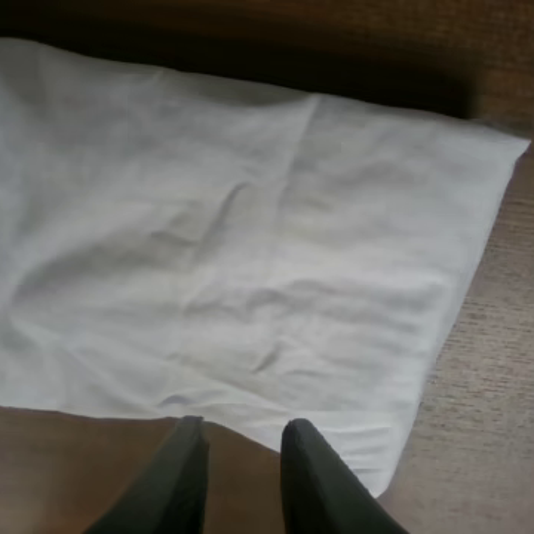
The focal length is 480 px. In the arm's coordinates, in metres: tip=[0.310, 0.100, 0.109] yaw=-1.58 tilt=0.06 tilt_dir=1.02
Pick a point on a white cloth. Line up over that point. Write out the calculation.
White cloth: pixel (172, 244)
Going straight down, the gripper lands at: (257, 263)
Error right in the picture ≈ -0.032 m
Error up in the picture ≈ 0.007 m
Picture right, in the arm's axes = (cos(yaw), sin(yaw)) = (cos(-1.58), sin(-1.58)) = (-0.009, -1.000)
Picture up, in the arm's axes = (-sin(yaw), cos(yaw)) = (1.000, -0.009)
Move = error right * picture right + error up * picture up = -0.032 * (-0.009, -1.000) + 0.007 * (1.000, -0.009) = (0.007, 0.032) m
New position = tip + move = (0.310, 0.100) + (0.007, 0.032) = (0.317, 0.132) m
Length of the move = sqrt(0.007^2 + 0.032^2) = 0.033 m
Lined up before moving (within 0.02 m)? 0.033 >= 0.02, so no
